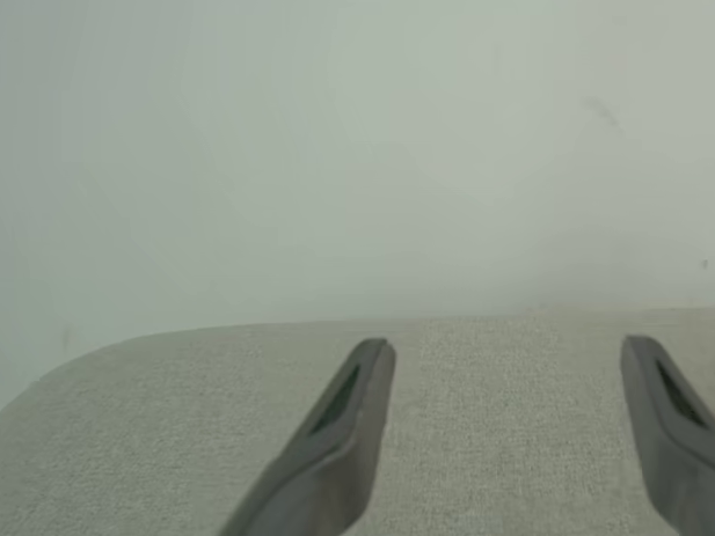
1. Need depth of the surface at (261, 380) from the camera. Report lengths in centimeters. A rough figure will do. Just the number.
35
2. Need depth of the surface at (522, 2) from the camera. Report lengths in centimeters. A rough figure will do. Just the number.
48
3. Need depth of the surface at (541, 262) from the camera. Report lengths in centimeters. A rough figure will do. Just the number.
60
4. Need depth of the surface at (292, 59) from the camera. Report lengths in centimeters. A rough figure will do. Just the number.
55
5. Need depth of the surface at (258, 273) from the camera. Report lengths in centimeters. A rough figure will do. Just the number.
66
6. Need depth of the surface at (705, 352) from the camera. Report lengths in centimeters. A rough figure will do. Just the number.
29
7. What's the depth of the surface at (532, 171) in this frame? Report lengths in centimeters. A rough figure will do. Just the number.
55
